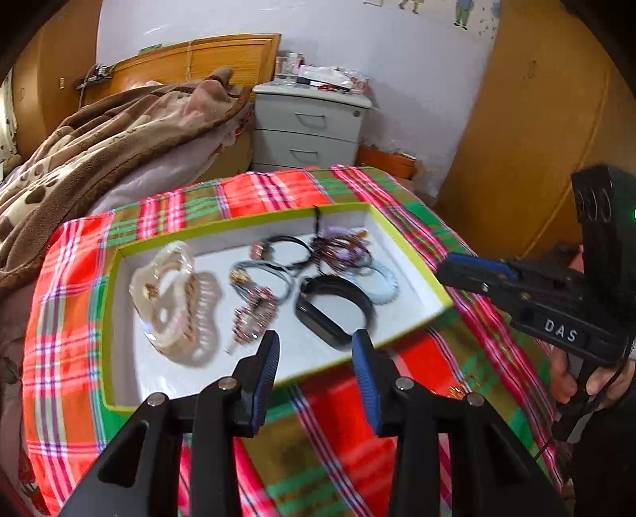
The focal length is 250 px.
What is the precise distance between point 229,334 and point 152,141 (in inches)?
20.08

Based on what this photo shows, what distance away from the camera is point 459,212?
1070mm

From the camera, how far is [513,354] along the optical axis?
0.655ft

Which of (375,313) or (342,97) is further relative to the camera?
(342,97)

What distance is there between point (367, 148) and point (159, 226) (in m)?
1.004

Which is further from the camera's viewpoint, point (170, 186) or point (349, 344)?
point (170, 186)

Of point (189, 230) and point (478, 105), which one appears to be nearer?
point (189, 230)

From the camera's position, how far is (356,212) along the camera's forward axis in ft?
0.895

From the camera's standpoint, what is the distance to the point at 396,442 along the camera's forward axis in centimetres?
13.9

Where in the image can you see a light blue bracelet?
(383, 283)

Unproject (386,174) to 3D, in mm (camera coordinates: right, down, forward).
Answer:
(134, -184, 414)

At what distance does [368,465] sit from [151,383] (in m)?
0.166

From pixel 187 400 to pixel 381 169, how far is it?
117.7 cm

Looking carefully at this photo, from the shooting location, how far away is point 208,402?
0.215 feet

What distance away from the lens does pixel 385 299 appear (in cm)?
21.7

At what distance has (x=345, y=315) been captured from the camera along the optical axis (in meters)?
0.205

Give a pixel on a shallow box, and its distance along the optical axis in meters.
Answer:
(409, 254), 0.232 meters

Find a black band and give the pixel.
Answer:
(334, 309)

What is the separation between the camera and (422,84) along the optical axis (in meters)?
0.878

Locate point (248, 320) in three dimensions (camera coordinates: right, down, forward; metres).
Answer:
(-0.050, 0.035, 0.178)
